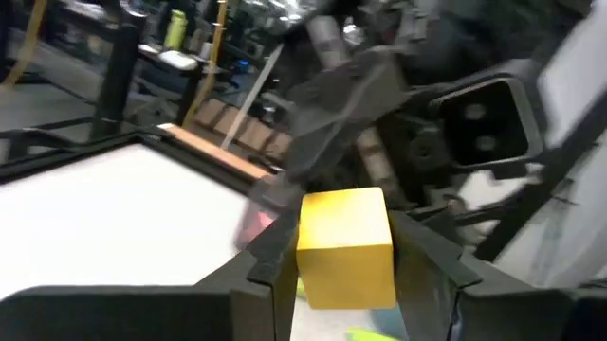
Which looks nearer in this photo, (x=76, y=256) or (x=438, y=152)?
(x=438, y=152)

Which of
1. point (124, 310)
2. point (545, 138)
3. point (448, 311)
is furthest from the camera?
point (545, 138)

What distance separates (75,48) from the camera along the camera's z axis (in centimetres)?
259.2

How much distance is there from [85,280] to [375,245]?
1.132 feet

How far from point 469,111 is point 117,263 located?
1.238 ft

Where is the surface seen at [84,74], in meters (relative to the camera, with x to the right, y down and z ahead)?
(-1.881, -0.847, 2.582)

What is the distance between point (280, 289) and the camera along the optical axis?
0.235ft

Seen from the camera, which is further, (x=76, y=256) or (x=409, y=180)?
(x=76, y=256)

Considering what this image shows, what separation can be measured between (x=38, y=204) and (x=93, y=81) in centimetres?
271.6

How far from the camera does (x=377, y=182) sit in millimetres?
165

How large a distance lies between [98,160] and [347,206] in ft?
1.74

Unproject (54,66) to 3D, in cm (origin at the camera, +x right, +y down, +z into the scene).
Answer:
(-202.5, -86.3, 244.4)

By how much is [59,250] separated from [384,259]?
38.0 cm

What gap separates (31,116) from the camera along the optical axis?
1.78 meters

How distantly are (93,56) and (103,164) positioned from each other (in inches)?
109.35

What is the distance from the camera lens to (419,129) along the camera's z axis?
168 millimetres

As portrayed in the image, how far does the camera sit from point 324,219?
96 mm

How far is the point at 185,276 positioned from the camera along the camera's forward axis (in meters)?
0.37

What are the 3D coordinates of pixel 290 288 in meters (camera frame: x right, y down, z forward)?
(-0.004, 0.031, 0.084)

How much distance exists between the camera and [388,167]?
0.17 m

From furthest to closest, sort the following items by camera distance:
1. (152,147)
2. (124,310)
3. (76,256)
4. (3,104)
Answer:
(3,104)
(152,147)
(76,256)
(124,310)

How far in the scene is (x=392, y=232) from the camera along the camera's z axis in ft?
0.30

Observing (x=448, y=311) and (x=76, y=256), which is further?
(x=76, y=256)
